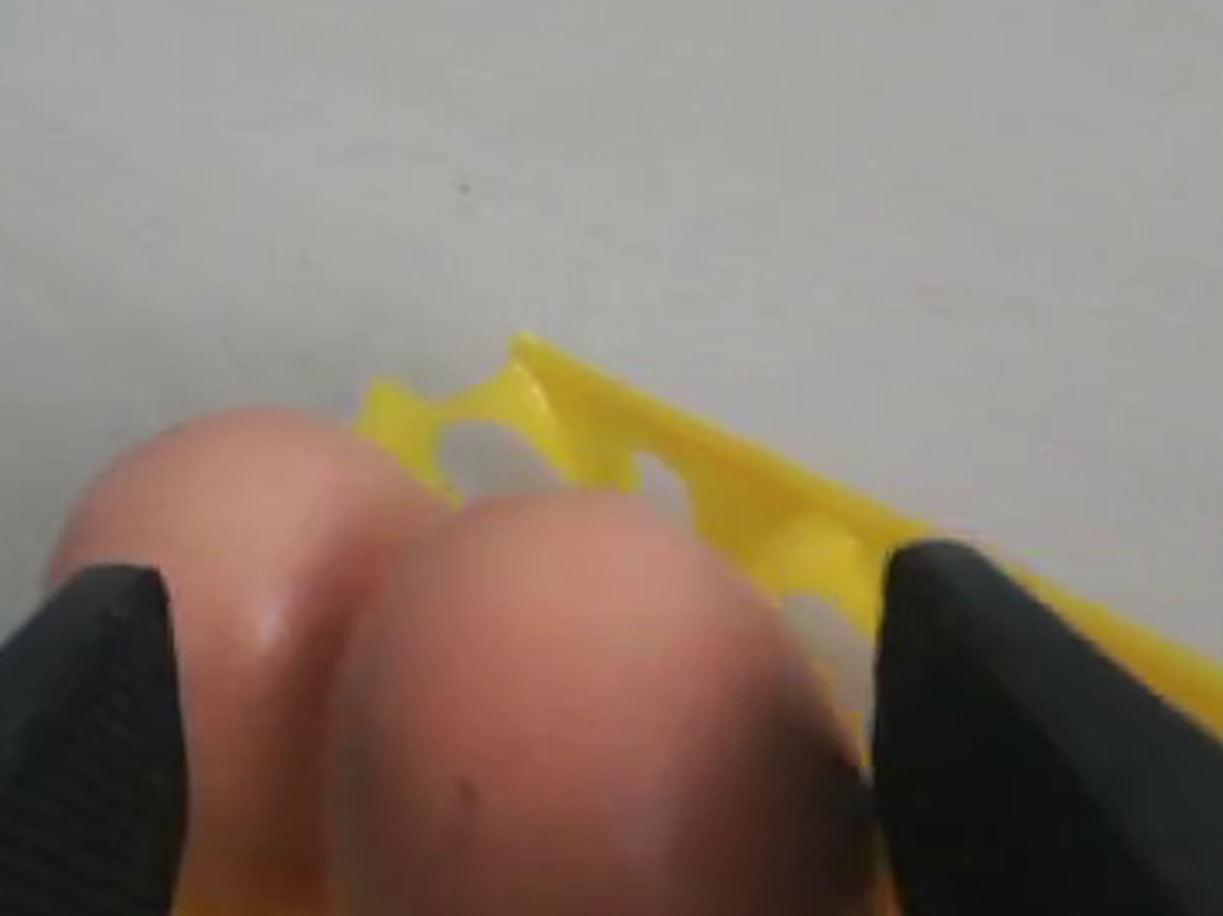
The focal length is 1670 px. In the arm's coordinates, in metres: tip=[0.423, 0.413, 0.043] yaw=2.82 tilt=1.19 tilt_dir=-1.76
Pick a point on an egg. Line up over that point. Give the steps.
Egg: at (594, 791)
Going straight down, the gripper lands at: (524, 680)
Error right in the image ≈ 0.006 m
Error up in the image ≈ -0.012 m
Image right, in the arm's axes = (cos(yaw), sin(yaw)) = (cos(2.82), sin(2.82)) = (-0.949, 0.316)
Image up, in the arm's axes = (-sin(yaw), cos(yaw)) = (-0.316, -0.949)
Move = error right * image right + error up * image up = 0.006 * (-0.949, 0.316) + (-0.012) * (-0.316, -0.949) = (-0.002, 0.013) m
Target = tip + move = (0.423, 0.413) + (-0.002, 0.013) = (0.421, 0.426) m
Distance to move = sqrt((-0.002)^2 + 0.013^2) = 0.013 m
Lined up before the move (within 0.02 m)? 0.013 < 0.02, so yes
